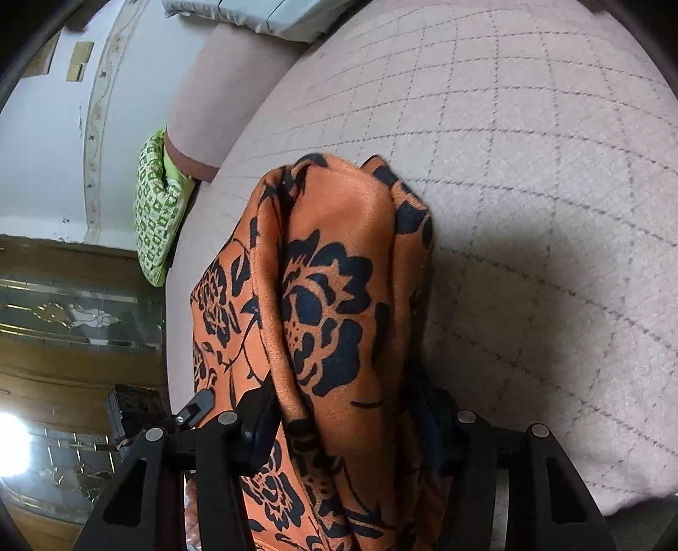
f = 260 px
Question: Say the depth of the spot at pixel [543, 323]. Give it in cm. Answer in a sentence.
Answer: Seen from the camera, the spot at pixel [543, 323] lies at a depth of 7.3 centimetres.

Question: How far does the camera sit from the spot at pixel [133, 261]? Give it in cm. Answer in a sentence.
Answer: In camera coordinates, the spot at pixel [133, 261] has a depth of 108.9 centimetres.

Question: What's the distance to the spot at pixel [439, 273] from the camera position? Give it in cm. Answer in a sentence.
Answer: The spot at pixel [439, 273] has a depth from the camera of 10.9 centimetres.

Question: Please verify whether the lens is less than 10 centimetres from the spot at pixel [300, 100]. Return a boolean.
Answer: false

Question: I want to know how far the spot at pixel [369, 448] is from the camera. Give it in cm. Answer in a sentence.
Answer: The distance from the camera to the spot at pixel [369, 448] is 7.9 centimetres.

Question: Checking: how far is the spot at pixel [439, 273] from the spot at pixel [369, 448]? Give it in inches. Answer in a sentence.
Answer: A straight line from the spot at pixel [439, 273] to the spot at pixel [369, 448] would be 3.0 inches long.

